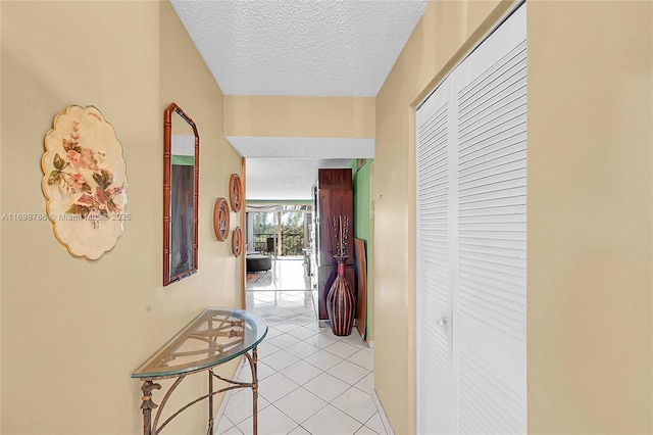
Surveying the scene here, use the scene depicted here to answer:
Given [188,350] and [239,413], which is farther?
[239,413]

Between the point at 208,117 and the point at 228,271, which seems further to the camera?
the point at 228,271

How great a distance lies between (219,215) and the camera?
83.3 inches

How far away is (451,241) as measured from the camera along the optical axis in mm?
1245

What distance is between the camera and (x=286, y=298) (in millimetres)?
5637

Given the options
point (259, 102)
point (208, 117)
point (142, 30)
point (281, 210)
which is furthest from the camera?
point (281, 210)

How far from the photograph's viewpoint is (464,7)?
3.42 feet

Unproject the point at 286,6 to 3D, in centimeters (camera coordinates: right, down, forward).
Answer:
(-18, -96, 134)

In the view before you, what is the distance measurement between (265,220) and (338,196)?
23.7 feet

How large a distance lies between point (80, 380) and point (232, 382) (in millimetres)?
977

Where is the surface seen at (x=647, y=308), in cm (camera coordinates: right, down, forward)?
(56, 16, 51)

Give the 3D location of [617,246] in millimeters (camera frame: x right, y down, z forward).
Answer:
(549, 55, 551)

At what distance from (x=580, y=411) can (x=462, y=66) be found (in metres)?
1.14

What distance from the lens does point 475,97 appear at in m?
1.08

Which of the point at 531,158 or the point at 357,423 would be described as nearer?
the point at 531,158

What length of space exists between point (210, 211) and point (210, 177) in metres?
0.24

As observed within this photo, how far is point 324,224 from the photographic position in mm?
4184

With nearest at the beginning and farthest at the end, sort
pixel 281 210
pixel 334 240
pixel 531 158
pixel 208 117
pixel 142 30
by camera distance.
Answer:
pixel 531 158 < pixel 142 30 < pixel 208 117 < pixel 334 240 < pixel 281 210

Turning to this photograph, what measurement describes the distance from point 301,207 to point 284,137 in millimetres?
7416

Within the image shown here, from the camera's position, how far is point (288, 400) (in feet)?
7.79

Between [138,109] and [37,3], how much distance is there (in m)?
0.44

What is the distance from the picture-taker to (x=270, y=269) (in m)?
8.87

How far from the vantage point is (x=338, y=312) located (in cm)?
371
